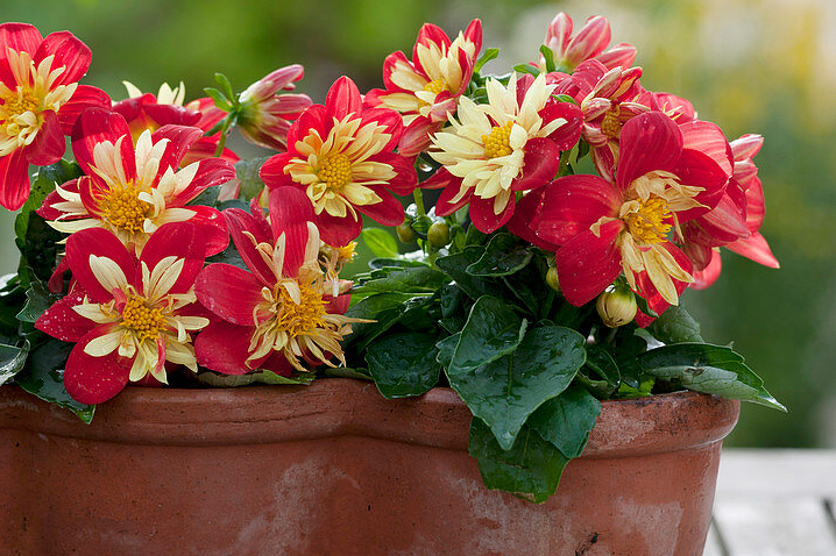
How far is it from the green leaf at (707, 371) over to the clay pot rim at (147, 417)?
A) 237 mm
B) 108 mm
A) 237 mm
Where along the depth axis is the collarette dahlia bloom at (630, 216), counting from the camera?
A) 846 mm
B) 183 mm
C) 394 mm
A) 846 mm
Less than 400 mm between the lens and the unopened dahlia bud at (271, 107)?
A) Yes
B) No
B) No
